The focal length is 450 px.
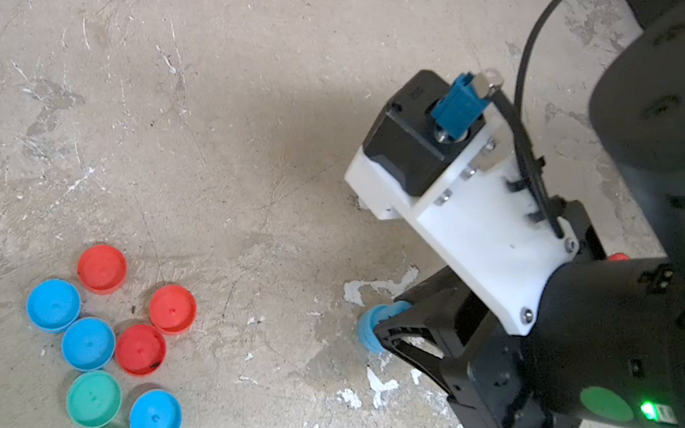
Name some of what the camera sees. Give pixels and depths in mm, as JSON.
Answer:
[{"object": "loose caps", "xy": [106, 348], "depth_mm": 216}]

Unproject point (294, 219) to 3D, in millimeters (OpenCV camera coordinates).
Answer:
(-34, 4, 305)

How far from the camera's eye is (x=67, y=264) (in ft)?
0.76

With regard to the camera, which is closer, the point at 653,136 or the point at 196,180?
the point at 653,136

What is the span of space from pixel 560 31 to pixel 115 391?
1.773 ft

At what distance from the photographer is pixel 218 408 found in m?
0.23

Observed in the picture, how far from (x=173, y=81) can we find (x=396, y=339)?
221 mm

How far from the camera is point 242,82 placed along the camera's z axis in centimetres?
33.9

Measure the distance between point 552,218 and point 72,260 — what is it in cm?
23.3

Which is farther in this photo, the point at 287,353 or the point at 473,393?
the point at 287,353

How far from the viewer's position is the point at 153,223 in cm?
26.2

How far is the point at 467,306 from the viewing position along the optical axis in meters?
0.20

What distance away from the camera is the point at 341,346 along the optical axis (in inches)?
11.02

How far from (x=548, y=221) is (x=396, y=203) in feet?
0.18

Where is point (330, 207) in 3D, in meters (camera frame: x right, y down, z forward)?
(-0.011, -0.003, 0.322)

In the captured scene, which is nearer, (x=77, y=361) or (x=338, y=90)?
(x=77, y=361)

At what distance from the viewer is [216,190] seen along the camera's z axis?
0.29 meters

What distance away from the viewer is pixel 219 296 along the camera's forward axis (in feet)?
0.85
